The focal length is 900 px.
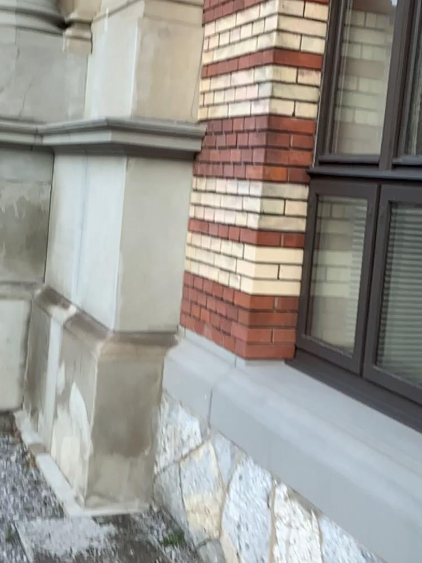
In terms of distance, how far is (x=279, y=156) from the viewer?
3823 mm

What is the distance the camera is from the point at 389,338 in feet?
12.5

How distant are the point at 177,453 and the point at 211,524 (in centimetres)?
51

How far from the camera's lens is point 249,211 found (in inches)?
157

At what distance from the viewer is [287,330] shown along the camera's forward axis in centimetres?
394

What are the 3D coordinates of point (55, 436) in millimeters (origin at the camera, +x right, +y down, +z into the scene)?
(-839, 827, 4892)

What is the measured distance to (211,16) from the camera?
4.33 meters

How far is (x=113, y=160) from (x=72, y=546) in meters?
1.89

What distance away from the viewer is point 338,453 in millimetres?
2922

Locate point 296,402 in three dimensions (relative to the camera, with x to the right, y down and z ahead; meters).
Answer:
(0.31, 0.44, 3.34)

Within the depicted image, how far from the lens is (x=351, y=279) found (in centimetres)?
404

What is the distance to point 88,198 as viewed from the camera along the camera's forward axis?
4.80 m

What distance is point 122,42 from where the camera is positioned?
15.6ft

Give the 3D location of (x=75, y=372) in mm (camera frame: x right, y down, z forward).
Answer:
(-704, 472, 4731)
